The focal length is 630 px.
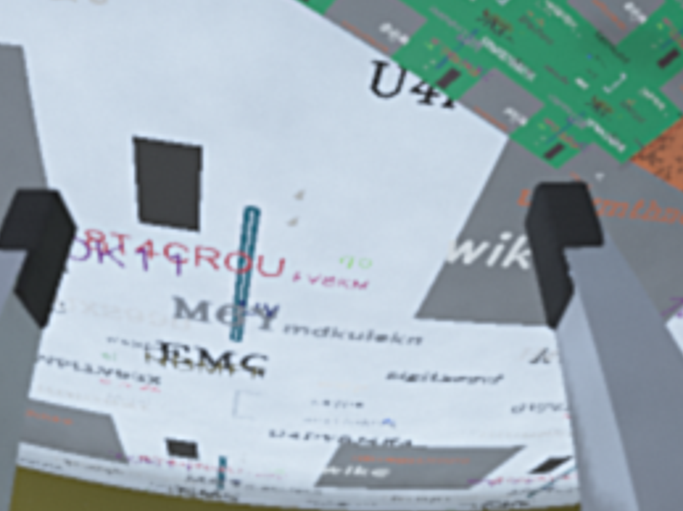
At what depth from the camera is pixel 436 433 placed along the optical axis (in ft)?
1.686

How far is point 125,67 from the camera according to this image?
0.706 ft

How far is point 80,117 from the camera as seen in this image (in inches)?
9.26

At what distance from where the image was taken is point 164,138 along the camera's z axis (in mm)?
245

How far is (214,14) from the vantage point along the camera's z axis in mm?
198
